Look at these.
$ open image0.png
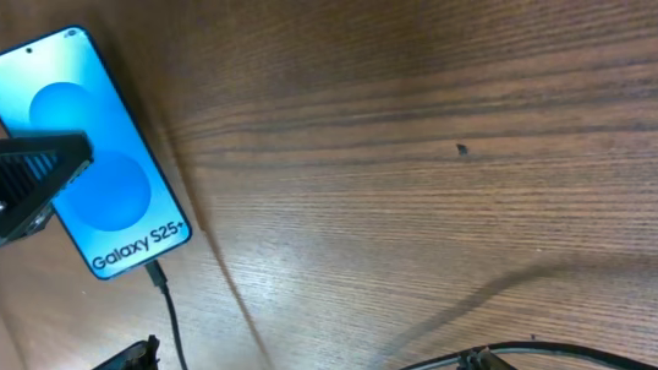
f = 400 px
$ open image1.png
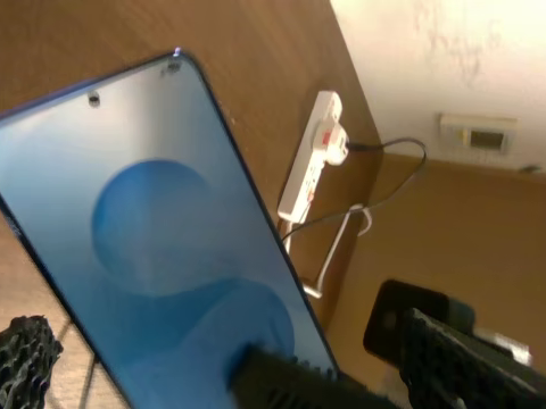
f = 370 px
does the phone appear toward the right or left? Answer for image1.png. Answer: left
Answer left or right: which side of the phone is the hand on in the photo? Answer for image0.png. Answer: right
